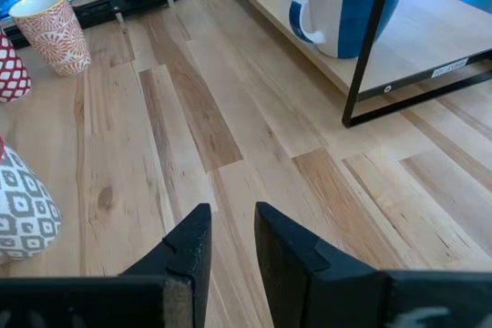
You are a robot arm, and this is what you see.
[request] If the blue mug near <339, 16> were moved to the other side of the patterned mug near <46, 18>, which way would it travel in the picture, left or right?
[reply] left
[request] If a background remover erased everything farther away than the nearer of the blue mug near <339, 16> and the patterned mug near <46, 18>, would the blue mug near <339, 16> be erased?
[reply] no
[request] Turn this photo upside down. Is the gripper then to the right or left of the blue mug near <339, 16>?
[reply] right
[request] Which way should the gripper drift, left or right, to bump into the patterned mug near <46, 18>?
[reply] left
